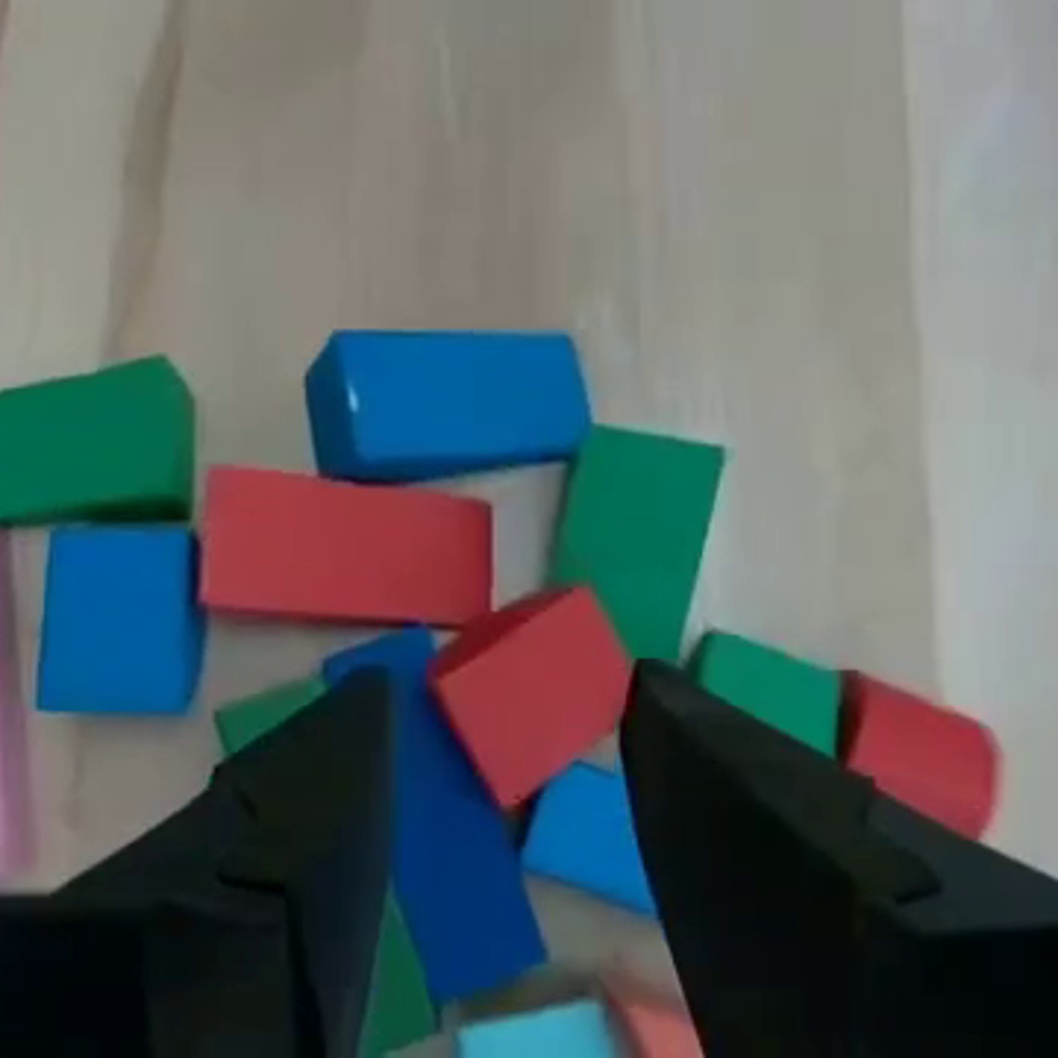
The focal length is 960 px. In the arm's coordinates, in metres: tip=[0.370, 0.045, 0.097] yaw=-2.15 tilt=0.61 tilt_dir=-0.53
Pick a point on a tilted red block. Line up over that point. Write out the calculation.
Tilted red block: pixel (533, 692)
Going straight down, the gripper lands at: (497, 730)
Gap right in the image ≈ 0.007 m
Gap up in the image ≈ 0.007 m
Image right, in the arm's axes = (cos(yaw), sin(yaw)) = (cos(-2.15), sin(-2.15)) = (-0.547, -0.837)
Image up, in the arm's axes = (-sin(yaw), cos(yaw)) = (0.837, -0.547)
Move = gap right × image right + gap up × image up = 0.007 × (-0.547, -0.837) + 0.007 × (0.837, -0.547) = (0.002, -0.010) m
New position = tip + move = (0.370, 0.045) + (0.002, -0.010) = (0.372, 0.035) m
Distance to move = √(0.002² + (-0.010)²) = 0.010 m
Lined up before the move (within 0.02 m)? 0.010 < 0.02, so yes
